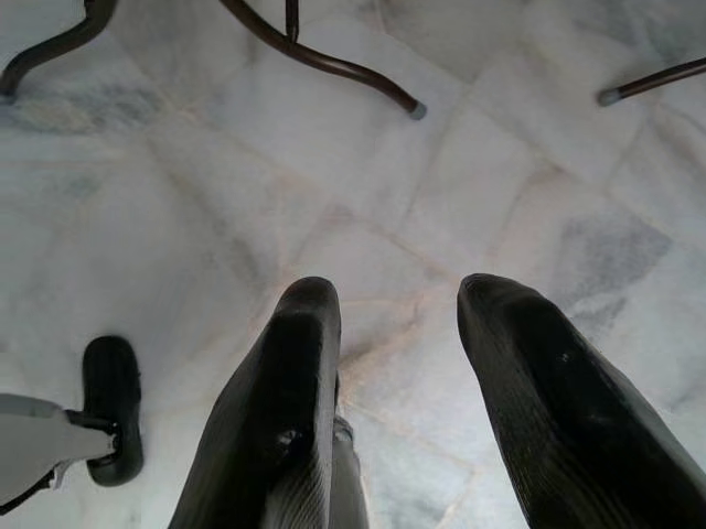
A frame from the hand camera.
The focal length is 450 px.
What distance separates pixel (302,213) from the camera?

roughly 0.666 m

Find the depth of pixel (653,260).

roughly 0.710 m

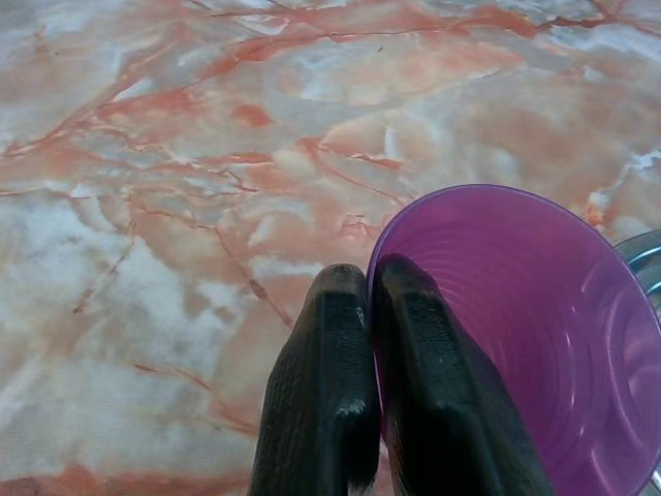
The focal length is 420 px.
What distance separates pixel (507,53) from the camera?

roughly 0.337 m

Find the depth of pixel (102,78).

roughly 0.277 m

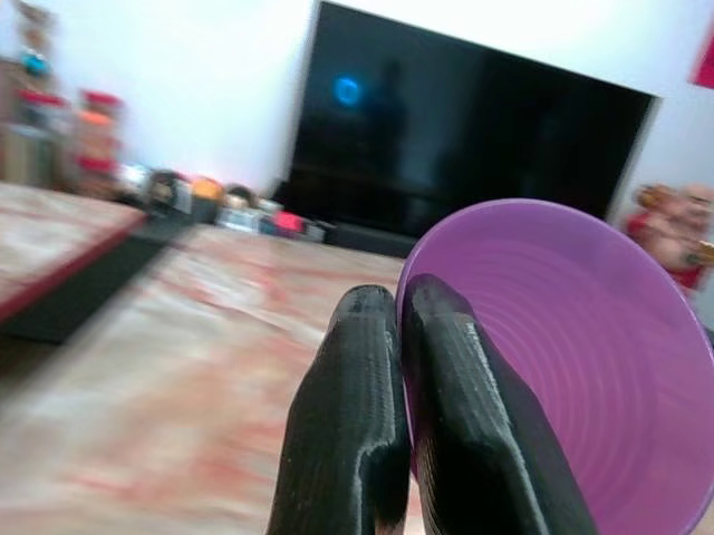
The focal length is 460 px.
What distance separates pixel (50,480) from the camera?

roughly 0.250 m

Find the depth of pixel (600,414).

roughly 0.113 m

